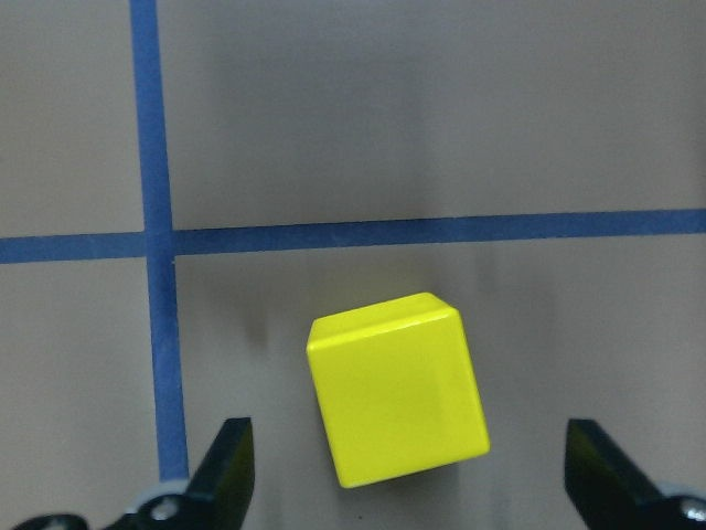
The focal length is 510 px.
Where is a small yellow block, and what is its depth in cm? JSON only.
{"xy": [398, 396], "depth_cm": 14.3}
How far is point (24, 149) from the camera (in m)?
0.19
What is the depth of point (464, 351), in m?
0.14
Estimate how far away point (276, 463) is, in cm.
19.7
